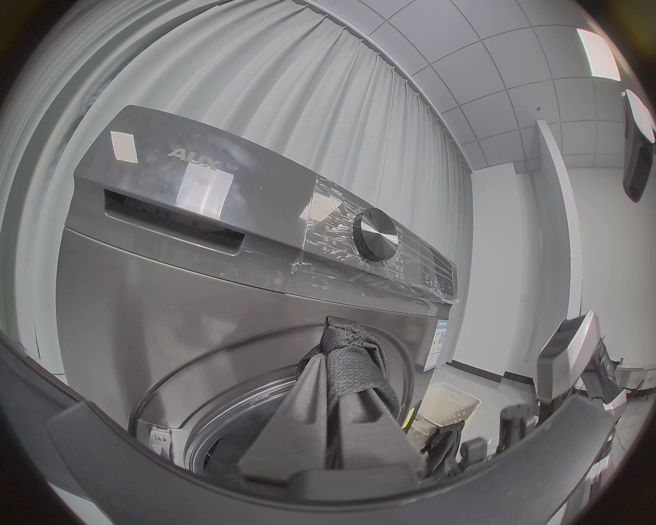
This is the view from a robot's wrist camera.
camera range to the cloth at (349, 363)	2.9 inches.
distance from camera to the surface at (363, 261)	7.7 inches.
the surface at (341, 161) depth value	33.5 inches.
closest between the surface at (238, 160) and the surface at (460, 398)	The surface at (238, 160).
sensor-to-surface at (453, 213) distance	63.2 inches.
